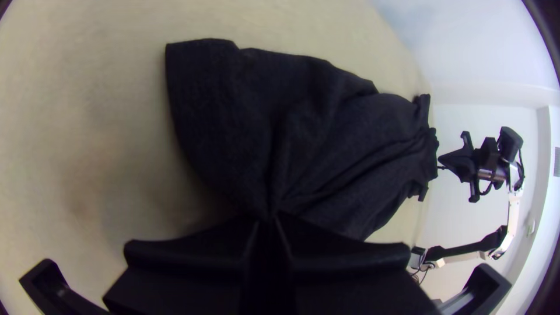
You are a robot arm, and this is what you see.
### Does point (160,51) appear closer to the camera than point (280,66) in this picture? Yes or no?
yes

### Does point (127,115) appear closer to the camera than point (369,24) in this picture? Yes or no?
yes

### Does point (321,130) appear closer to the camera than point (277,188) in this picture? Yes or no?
no

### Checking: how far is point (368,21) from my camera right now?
~9 inches

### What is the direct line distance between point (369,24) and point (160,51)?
~12 inches

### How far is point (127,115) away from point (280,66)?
~4 inches

